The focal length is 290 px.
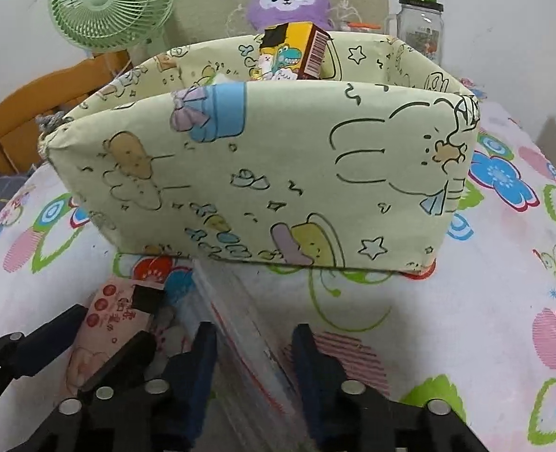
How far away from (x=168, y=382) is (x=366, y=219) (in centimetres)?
9.6

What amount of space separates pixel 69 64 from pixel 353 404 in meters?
0.852

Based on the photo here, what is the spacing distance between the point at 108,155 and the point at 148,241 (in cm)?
6.0

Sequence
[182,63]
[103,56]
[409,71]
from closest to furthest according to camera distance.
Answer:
[409,71] < [182,63] < [103,56]

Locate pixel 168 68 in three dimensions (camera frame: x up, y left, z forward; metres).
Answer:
(0.135, 0.087, 0.205)

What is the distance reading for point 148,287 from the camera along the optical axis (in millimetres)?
148

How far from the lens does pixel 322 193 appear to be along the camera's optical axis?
11.0 cm

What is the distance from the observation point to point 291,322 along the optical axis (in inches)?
5.23

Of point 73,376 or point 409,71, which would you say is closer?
point 73,376

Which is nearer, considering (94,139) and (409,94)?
(409,94)

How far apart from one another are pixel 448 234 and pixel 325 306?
3.75 inches

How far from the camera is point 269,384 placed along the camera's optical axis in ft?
0.356

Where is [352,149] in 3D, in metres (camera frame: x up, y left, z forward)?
(0.026, -0.025, 0.094)

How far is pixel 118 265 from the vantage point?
169mm

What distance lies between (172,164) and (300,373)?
0.092m

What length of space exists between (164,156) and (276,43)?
122mm

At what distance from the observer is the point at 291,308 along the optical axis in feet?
0.454

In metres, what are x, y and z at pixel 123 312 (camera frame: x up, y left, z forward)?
(-0.044, 0.081, 0.132)

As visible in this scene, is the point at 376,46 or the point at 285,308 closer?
the point at 285,308

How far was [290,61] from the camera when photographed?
0.522 ft

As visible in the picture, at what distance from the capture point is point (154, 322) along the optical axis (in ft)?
0.451

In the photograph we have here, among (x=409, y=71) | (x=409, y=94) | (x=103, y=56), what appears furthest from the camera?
(x=103, y=56)

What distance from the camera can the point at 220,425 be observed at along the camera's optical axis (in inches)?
3.93
